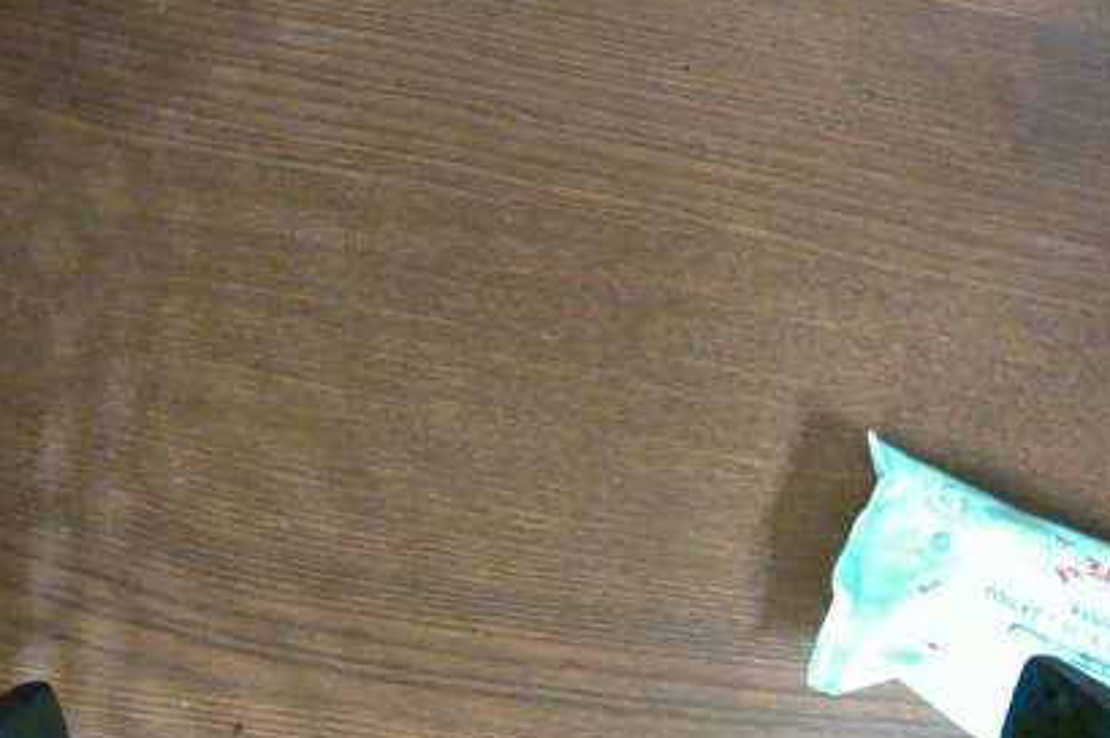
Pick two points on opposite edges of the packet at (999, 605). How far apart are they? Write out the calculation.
Physical span: about 6.7 cm
Edges: (950, 715), (1038, 519)
Span in the image = sqrt((1038 - 950)^2 + (715 - 519)^2) = 215 px
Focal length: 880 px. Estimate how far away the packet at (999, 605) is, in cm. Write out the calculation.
Distance = focal length * physical span / span in the image = 880 * 6.7 / 215 = 27.4 cm
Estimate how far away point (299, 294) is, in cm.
29.5
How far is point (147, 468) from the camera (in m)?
0.29
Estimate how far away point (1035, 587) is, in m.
0.27
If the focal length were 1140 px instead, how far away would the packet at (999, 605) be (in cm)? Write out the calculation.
Distance = focal length * physical span / span in the image = 1140 * 6.7 / 215 = 35.5 cm
